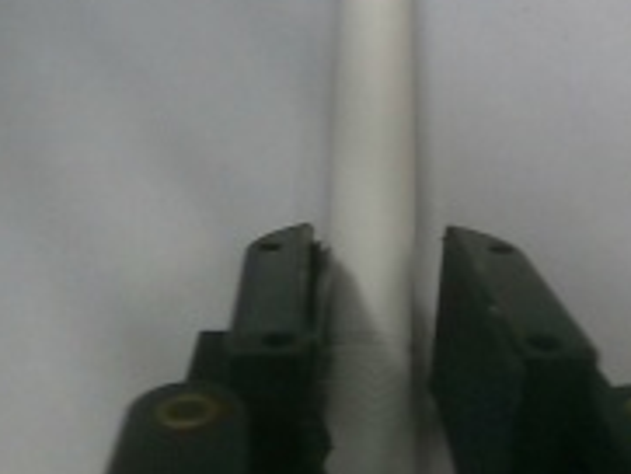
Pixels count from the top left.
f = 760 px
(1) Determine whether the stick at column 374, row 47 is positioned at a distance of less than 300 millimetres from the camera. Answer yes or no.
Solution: Yes
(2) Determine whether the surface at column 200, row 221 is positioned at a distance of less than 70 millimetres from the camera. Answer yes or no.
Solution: No
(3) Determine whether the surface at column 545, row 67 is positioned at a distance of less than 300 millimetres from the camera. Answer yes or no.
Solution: Yes
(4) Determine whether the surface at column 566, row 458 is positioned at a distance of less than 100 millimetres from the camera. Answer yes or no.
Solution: Yes
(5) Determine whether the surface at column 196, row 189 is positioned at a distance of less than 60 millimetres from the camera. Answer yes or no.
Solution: No
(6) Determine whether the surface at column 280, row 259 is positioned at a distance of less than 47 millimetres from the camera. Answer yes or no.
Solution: No
